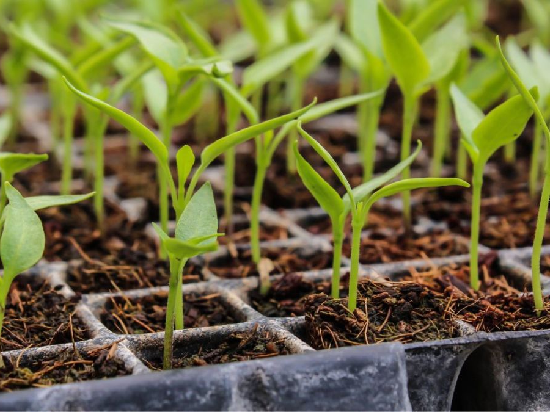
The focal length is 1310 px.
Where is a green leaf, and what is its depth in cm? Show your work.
Position in the image: (245, 135)
Edges: (201, 157), (315, 102)
Apparent span = √((315 − 201)² + (157 − 102)²) = 127 px
True span ≈ 3.0 cm
Depth = focal length × true span / apparent span = 1310 × 3.0 / 127 = 30.9 cm
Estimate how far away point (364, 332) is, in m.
0.32
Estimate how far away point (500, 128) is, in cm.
33.9
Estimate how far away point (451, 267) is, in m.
0.39
